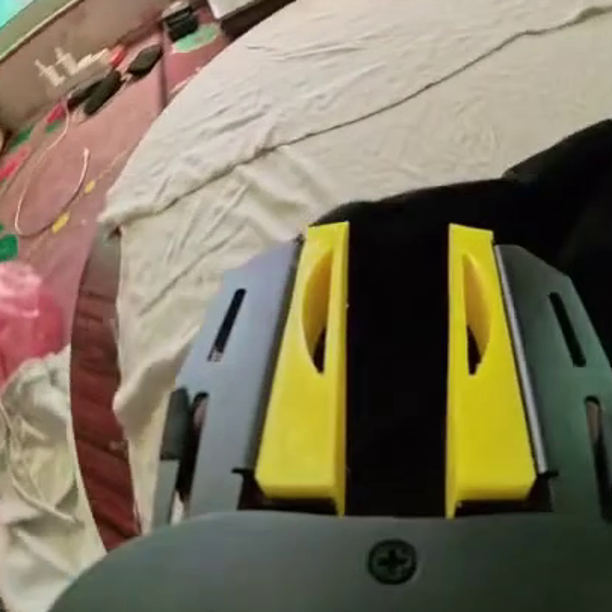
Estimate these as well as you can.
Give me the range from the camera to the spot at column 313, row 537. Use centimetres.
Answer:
5.5 cm
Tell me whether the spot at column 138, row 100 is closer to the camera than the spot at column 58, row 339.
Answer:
No
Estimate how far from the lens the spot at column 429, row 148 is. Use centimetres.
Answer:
42.6 cm
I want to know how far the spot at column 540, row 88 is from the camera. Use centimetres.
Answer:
40.8 cm
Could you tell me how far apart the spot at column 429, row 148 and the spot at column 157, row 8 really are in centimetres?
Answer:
146.5 cm
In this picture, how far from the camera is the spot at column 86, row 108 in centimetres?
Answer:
113.9 cm
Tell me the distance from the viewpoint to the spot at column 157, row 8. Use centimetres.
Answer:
131.0 cm
